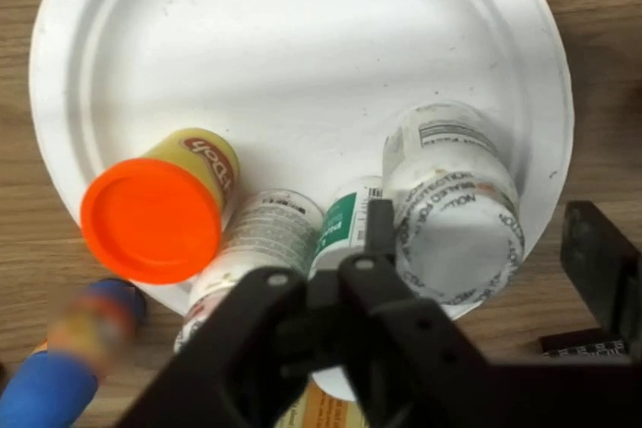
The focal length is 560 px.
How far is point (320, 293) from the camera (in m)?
0.121
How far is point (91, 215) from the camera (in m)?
0.203
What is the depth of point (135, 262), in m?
0.213
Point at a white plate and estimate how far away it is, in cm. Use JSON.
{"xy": [301, 17], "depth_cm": 22.5}
